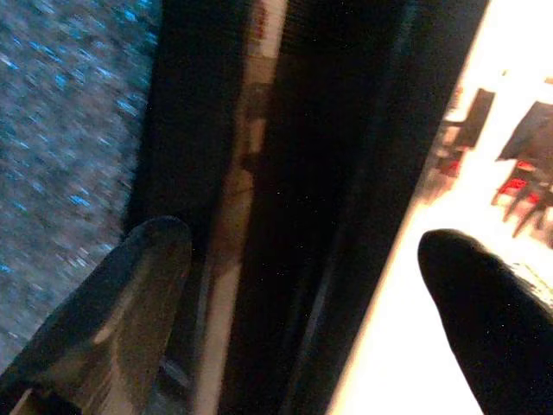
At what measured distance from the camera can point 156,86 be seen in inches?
3.57

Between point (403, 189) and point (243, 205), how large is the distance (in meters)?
0.048

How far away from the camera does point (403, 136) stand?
0.337 feet

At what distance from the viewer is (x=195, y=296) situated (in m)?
0.104

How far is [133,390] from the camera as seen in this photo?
0.065 meters

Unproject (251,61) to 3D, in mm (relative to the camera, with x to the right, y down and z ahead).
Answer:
(-6, -34, 83)

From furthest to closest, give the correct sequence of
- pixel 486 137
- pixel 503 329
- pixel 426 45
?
pixel 486 137, pixel 426 45, pixel 503 329

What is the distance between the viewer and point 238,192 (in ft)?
0.319

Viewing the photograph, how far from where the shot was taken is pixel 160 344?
76mm

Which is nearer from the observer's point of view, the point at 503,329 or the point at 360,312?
the point at 503,329

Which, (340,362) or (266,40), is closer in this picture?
(266,40)

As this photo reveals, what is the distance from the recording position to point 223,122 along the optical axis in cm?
8.7

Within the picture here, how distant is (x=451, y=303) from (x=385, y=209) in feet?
0.112

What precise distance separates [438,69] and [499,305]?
0.063 meters

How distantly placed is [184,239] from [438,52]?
8.4 centimetres

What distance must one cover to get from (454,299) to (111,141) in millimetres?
97

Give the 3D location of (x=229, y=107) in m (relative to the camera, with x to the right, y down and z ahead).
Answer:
(-0.011, -0.023, 0.086)

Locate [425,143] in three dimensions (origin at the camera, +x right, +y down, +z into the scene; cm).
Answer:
(4.3, -1.7, 10.1)

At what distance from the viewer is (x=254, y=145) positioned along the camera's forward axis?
94 millimetres

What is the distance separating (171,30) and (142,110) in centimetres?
2.2

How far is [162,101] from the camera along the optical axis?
0.091 metres

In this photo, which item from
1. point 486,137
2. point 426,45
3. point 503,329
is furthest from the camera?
point 486,137

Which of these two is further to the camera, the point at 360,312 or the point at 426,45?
the point at 360,312
